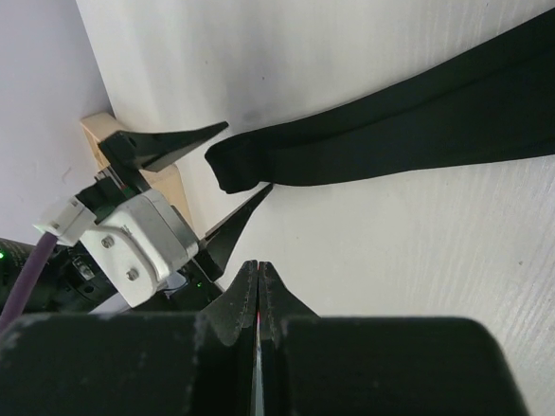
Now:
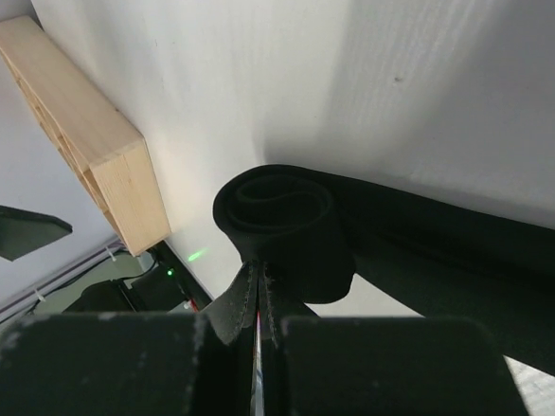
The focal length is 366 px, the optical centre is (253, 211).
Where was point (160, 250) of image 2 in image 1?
[193, 272]
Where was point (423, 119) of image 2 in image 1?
[276, 89]
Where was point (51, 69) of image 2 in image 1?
hidden
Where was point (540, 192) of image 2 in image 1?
[310, 101]
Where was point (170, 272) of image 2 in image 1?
[198, 285]
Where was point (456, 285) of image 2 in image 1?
[298, 152]
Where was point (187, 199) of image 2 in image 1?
[206, 205]
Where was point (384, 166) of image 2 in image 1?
[274, 117]
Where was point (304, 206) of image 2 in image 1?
[244, 144]
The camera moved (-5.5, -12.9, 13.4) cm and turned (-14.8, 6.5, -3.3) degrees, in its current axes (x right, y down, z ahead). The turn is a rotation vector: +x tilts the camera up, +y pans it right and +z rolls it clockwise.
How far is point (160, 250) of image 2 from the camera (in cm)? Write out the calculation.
Same point in image 1: (193, 272)
Lens distortion: small
Without the rotation = (193, 272) rotated by (14.8, -6.5, 3.3) degrees = (149, 172)
Disparity in y = 172 - 250 = -78 px
Pixels from centre = 172 - 211 = -39 px
Depth = (focal length × move down - pixels from centre × move ahead) / disparity = (366 × (-12.9) - (-39) × 13.4) / (-78) = (-4721.4 - (-522.6)) / (-78) = -4198.8 / (-78) = 53.8 cm
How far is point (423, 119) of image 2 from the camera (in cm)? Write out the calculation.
Same point in image 1: (276, 89)
Lens distortion: small
Without the rotation = (276, 89) rotated by (14.8, -6.5, 3.3) degrees = (245, -28)
Disparity in x = 245 - 423 = -178 px
Pixels from centre = 245 - 253 = -8 px
Depth = (focal length × move right - pixels from centre × move ahead) / disparity = (366 × (-5.5) - (-8) × 13.4) / (-178) = (-2013 - (-107.2)) / (-178) = -1905.8 / (-178) = 10.7 cm
